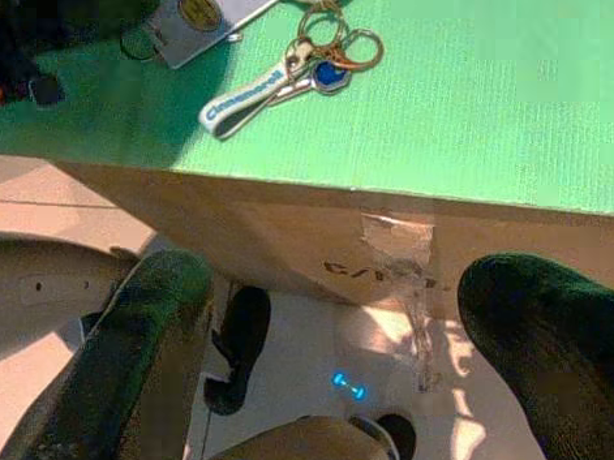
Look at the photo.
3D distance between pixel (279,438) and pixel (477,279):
7.5 in
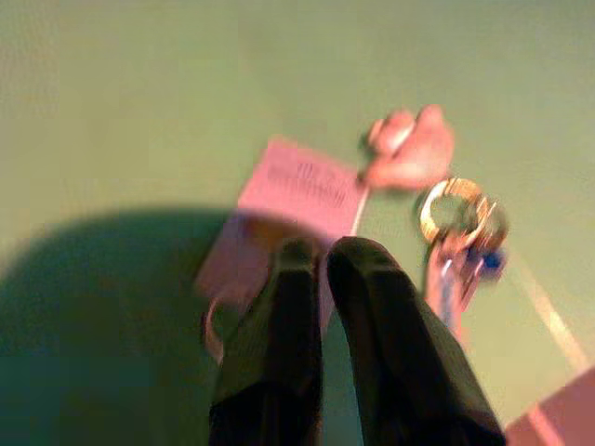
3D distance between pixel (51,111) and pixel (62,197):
1.8 in
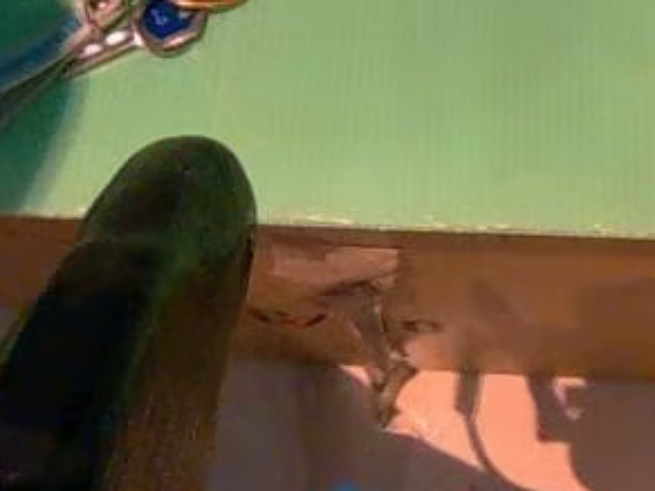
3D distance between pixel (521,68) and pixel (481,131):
0.8 in
